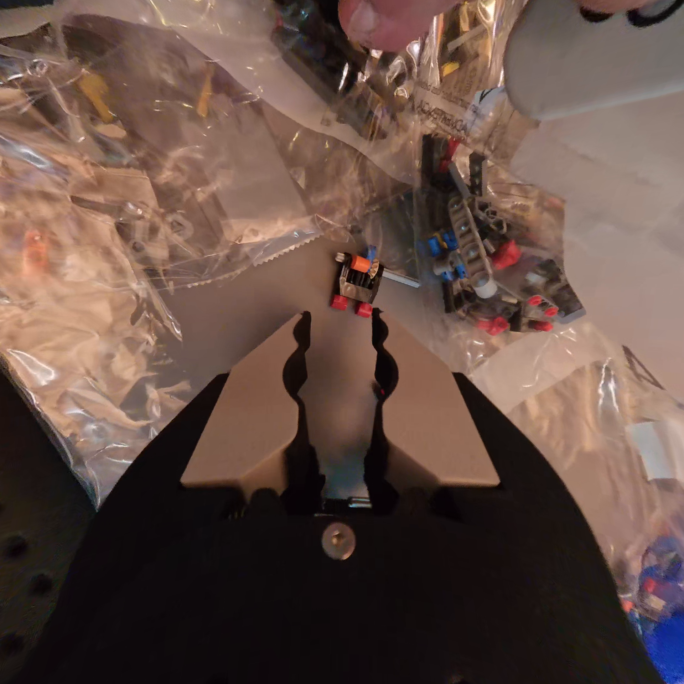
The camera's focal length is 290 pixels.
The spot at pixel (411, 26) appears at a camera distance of 3.6 inches.
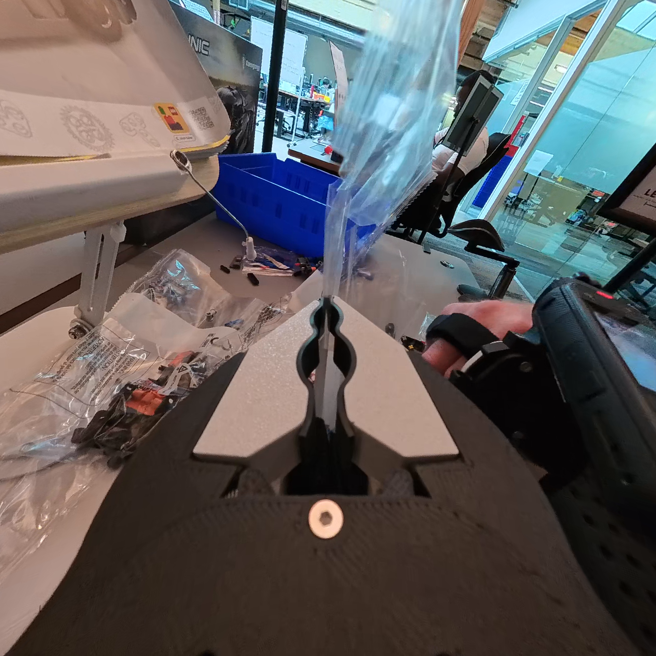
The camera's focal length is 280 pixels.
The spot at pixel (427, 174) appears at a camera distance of 6.2 inches.
